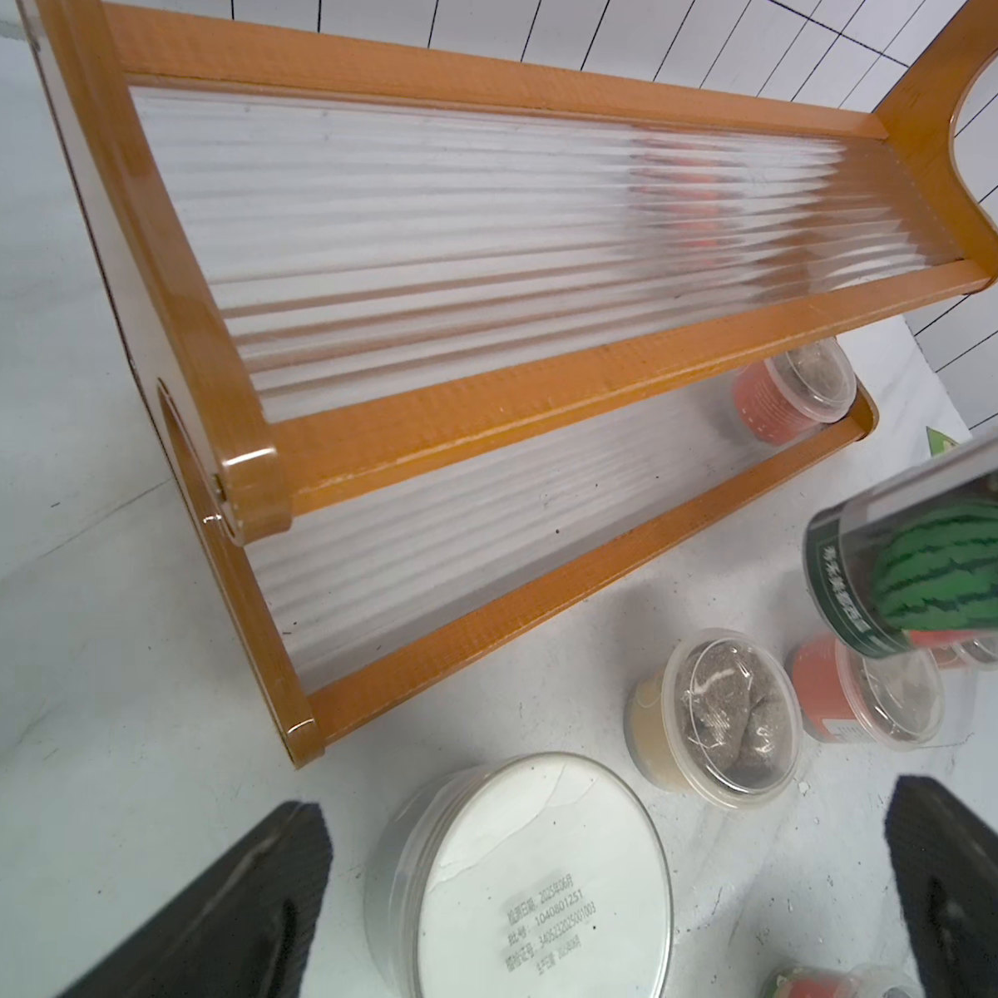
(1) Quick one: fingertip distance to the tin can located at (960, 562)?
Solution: 6.7 in
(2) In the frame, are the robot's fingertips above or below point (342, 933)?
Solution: above
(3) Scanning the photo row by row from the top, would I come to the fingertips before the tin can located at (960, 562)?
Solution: no
